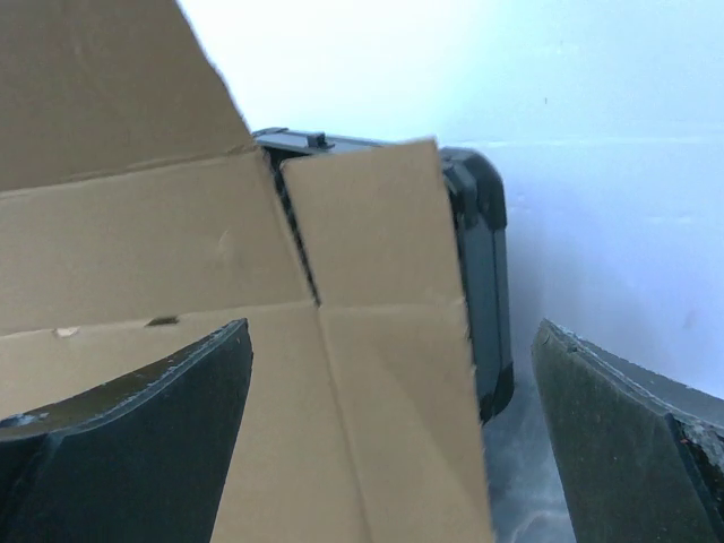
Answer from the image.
L/R offset from the jaws to the black case seen at x=473, y=180 (cm; positive means right): 4.8
lateral correction for the cardboard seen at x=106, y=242 (cm; positive means right): -11.5
fingertips to the black case seen at x=473, y=180 along approach axis (cm): 14.6
